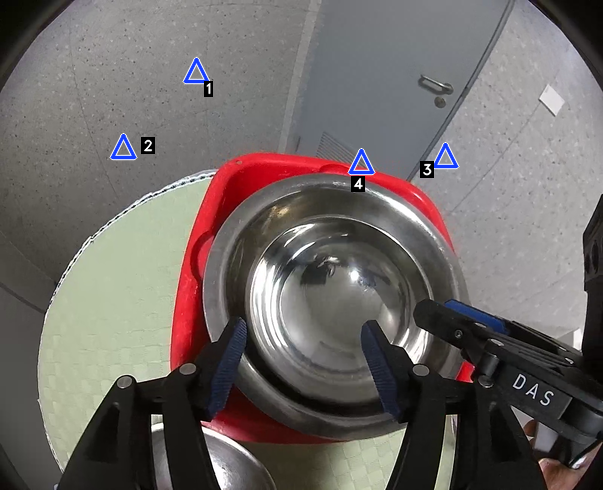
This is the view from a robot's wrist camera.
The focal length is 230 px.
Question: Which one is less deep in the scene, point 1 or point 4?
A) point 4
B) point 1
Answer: B) point 1

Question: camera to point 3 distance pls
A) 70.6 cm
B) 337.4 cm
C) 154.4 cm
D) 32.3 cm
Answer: A) 70.6 cm

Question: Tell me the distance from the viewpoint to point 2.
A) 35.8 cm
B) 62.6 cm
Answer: B) 62.6 cm

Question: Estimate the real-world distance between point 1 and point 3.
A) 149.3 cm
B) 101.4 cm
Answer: B) 101.4 cm

